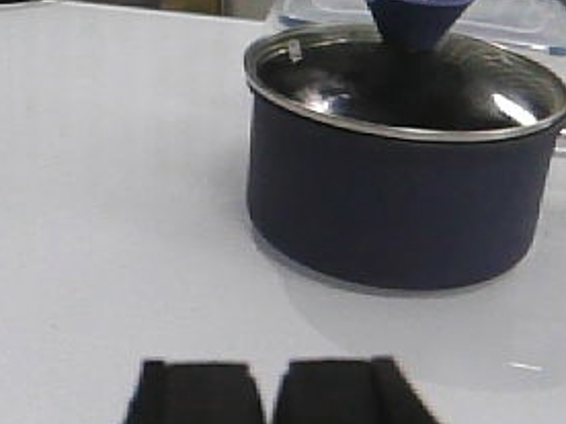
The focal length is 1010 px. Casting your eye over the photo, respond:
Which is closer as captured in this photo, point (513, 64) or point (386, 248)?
point (386, 248)

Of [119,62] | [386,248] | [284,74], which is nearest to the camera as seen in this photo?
[386,248]

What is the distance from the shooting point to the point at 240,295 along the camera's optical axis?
1.625 feet

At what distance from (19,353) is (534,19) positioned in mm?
441

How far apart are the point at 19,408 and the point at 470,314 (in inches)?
8.67

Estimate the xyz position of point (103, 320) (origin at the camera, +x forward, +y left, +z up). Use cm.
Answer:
(46.7, 8.3, -5.0)

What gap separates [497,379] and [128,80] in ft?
1.31

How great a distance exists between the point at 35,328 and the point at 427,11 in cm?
24.6

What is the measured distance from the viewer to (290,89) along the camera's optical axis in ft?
1.70

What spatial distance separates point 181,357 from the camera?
0.44 m

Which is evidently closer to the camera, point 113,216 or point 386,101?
point 386,101

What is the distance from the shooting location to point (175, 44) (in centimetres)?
83.0

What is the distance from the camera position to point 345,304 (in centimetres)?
49.8

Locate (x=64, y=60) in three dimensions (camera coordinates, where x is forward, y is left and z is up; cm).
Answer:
(77.2, 16.9, 11.7)

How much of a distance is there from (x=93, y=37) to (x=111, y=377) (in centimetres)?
45.9

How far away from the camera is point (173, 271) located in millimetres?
511

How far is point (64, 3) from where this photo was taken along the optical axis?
2.996ft

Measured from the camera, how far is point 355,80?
0.52m

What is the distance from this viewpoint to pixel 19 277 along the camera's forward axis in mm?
493

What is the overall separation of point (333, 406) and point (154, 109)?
0.61 m

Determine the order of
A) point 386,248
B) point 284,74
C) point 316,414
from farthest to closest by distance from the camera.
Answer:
point 284,74
point 386,248
point 316,414

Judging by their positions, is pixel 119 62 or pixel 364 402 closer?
pixel 364 402

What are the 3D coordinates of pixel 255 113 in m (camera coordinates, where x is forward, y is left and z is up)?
(0.529, 0.015, 0.052)
